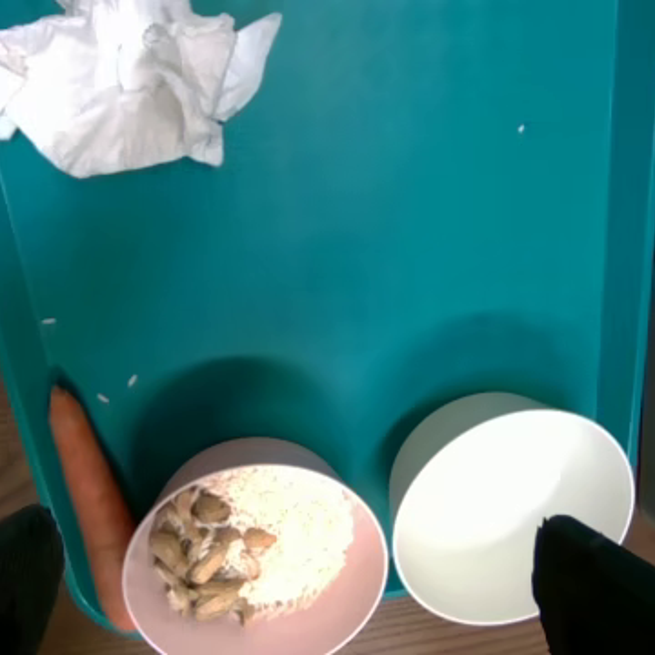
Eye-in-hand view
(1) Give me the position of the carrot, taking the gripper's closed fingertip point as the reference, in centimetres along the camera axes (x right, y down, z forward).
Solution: [-9.3, 4.6, 17.9]
